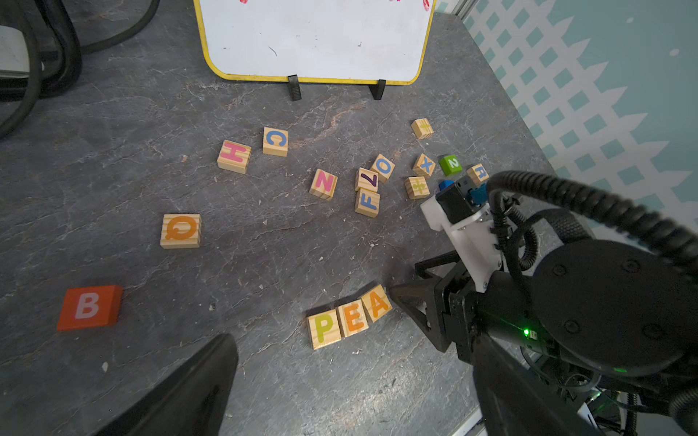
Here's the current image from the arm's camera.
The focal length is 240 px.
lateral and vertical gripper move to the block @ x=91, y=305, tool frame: left 8.2 inches / down 2.5 inches
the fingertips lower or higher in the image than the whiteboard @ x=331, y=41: lower
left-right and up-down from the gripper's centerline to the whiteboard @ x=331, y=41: left 1.2 inches / up 5.2 inches
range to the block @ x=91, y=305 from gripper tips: 9.1 inches
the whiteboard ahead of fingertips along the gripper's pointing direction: 13.7 inches
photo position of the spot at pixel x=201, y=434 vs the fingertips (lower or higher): lower
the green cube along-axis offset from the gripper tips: 13.5 inches
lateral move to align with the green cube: right 6.8 inches
